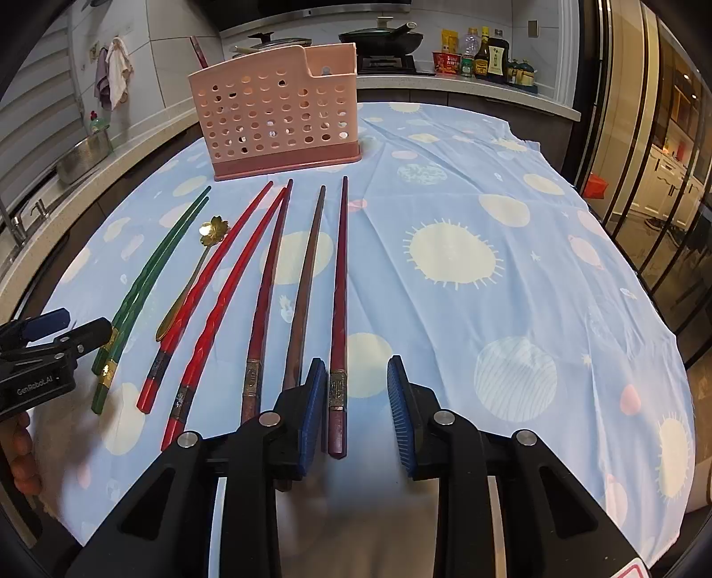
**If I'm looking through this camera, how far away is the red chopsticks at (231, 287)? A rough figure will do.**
Around 16 cm.

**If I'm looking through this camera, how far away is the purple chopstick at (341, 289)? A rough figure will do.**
Around 16 cm.

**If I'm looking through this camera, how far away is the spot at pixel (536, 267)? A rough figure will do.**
Around 17 cm.

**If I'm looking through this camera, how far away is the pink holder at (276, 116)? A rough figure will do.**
Around 23 cm.

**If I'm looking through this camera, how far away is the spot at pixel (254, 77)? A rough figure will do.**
Around 19 cm.

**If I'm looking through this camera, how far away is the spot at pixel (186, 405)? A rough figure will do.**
Around 11 cm.

